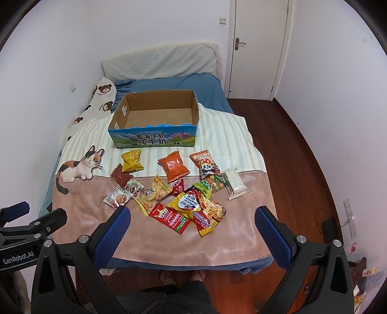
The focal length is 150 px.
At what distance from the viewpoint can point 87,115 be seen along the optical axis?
1202 millimetres

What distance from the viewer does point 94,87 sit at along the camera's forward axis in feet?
4.915

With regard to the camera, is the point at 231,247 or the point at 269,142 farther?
the point at 269,142

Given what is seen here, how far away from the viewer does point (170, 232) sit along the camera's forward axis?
0.439 metres

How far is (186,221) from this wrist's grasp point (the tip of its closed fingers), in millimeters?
368

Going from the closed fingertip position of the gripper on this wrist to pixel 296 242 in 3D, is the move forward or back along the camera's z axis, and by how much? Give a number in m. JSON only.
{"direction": "back", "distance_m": 0.065}

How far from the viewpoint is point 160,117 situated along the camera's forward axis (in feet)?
2.307

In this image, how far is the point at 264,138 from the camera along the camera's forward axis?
1.783 m

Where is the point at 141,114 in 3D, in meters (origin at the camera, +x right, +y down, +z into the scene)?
(-0.278, -0.254, 0.713)

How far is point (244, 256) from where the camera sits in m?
0.368

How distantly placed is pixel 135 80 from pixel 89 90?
77.5cm

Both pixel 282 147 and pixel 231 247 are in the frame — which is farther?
pixel 282 147

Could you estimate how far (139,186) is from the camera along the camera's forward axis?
527 millimetres

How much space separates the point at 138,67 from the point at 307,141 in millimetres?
2744

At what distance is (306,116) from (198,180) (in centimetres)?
207.2

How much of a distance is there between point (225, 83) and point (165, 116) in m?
1.884

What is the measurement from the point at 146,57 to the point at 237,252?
237.4 cm

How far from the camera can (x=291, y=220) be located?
117.0 cm

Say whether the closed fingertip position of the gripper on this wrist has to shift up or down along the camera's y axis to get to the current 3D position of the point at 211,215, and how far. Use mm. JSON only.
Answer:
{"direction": "down", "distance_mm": 129}

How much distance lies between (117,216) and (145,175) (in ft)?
1.581

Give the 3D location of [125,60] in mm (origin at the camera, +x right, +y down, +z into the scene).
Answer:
(-1046, -1537, 1664)

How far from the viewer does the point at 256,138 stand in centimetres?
177.5

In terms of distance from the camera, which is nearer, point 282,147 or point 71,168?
point 71,168

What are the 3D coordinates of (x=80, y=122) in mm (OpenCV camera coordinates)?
(-1158, -413, 1127)

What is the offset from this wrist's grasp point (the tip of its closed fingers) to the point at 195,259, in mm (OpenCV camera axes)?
(2, 248, 245)

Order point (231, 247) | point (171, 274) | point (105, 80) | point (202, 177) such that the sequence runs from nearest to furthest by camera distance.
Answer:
point (231, 247) → point (202, 177) → point (171, 274) → point (105, 80)

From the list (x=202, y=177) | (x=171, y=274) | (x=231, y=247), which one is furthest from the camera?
(x=171, y=274)
